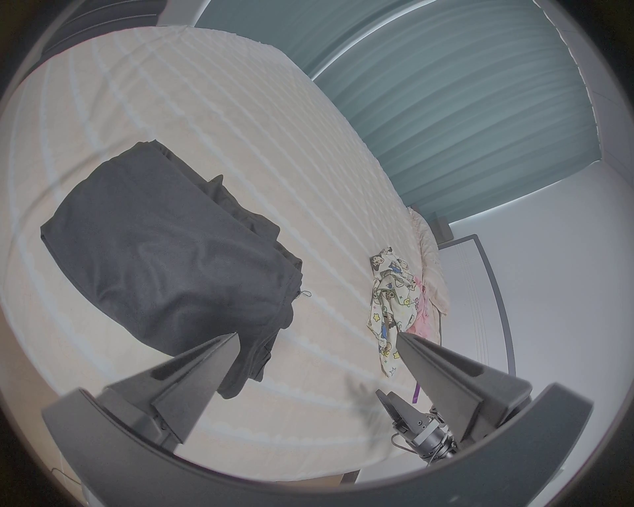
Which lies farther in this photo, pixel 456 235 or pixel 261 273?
pixel 456 235

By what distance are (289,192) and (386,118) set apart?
1.320m

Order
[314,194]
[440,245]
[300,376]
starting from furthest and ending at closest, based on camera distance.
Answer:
[440,245]
[314,194]
[300,376]

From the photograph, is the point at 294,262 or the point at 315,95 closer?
the point at 294,262

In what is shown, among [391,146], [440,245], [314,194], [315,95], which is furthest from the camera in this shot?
[440,245]

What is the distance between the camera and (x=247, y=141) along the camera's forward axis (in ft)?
0.958

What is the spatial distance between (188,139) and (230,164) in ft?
0.278

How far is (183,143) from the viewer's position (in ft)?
0.648

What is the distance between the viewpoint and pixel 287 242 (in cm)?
29.5

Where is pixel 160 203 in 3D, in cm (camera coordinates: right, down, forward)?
(-18.1, -5.8, 15.2)

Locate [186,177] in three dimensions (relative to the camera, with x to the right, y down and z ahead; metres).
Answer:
(-0.167, -0.098, 0.176)

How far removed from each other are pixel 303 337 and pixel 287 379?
0.226 feet

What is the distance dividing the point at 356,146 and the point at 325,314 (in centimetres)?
86.9

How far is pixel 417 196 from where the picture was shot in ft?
4.774

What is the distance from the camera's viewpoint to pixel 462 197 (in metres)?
1.267

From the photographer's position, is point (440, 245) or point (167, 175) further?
point (440, 245)

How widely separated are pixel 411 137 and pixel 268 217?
1.451 meters

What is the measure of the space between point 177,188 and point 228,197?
7.0 cm

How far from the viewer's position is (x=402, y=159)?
1250 mm

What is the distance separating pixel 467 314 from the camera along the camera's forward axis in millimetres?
866

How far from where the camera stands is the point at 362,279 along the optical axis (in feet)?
1.414

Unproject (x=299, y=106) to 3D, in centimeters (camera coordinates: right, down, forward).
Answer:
(-6.0, -54.6, 51.6)

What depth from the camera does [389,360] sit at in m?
0.376
